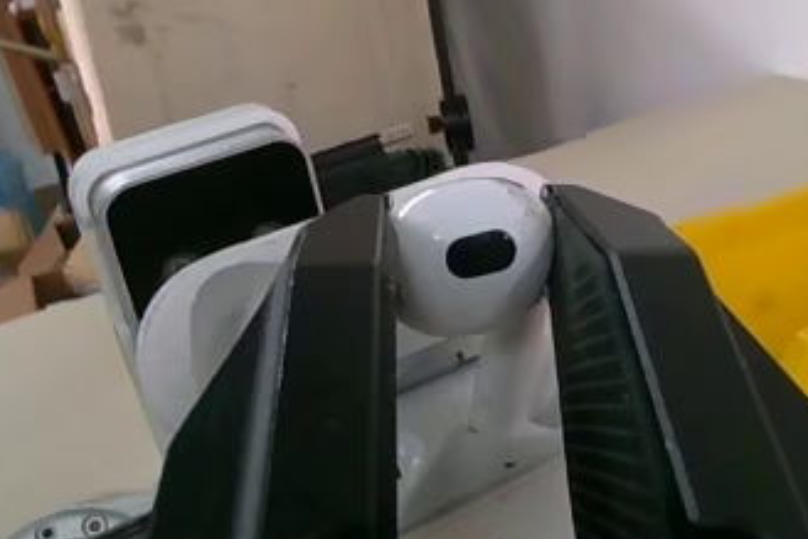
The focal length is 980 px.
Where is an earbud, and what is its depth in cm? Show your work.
Pixel: (474, 244)
Opposite edges: (469, 175), (478, 333)
Span in the image = sqrt((478 - 469)**2 + (333 - 175)**2) = 158 px
Real span ~ 1.6 cm
Depth = focal length * real span / span in the image = 980 * 1.6 / 158 = 9.9 cm
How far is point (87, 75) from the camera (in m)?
1.085
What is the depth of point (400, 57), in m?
1.210
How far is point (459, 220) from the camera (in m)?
0.095
